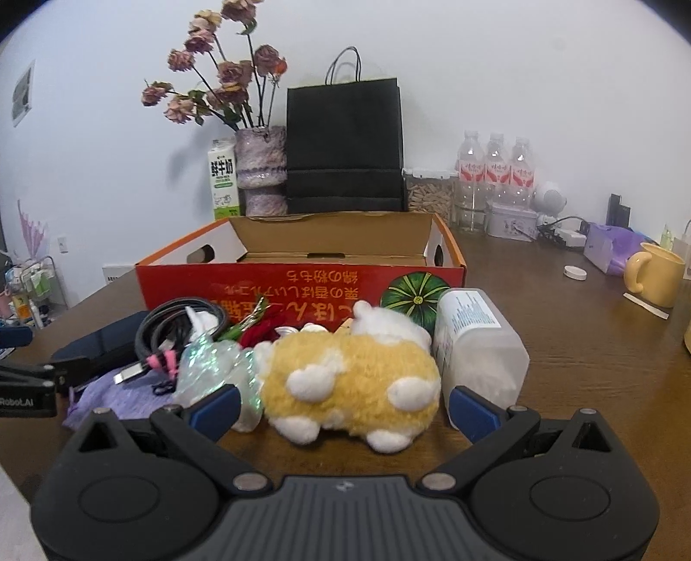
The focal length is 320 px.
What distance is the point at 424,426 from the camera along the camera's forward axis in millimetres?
165

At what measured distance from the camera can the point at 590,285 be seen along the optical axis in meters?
0.388

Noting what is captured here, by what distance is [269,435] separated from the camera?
194mm

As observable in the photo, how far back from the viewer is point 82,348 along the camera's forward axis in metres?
0.232

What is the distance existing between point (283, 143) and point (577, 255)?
695 mm

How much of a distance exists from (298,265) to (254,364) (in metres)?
0.106

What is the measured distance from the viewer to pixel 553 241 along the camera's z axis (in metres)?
0.591

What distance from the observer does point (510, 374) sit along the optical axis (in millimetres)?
170

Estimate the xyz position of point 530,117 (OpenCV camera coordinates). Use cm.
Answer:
(44.1, -46.3, 56.9)

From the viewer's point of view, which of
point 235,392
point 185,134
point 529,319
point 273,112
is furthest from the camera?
point 185,134

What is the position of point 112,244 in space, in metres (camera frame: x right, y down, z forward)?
(-0.971, -0.278, 1.060)

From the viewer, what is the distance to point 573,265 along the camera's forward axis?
1.518 ft

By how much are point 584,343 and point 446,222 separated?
0.454 meters

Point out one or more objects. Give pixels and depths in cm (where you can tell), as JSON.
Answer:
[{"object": "coiled braided cable", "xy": [172, 327]}, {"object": "purple pouch", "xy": [116, 396], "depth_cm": 19.8}, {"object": "black paper bag", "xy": [345, 146], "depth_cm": 62.4}, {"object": "navy zip case", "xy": [99, 340], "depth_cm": 24.2}, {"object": "yellow mug", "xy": [656, 276]}, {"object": "tin", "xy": [513, 220], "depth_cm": 58.5}]

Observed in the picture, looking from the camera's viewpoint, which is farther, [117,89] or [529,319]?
[117,89]

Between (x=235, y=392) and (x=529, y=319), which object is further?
(x=529, y=319)

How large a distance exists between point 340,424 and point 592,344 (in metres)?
0.277

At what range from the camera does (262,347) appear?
0.187 meters
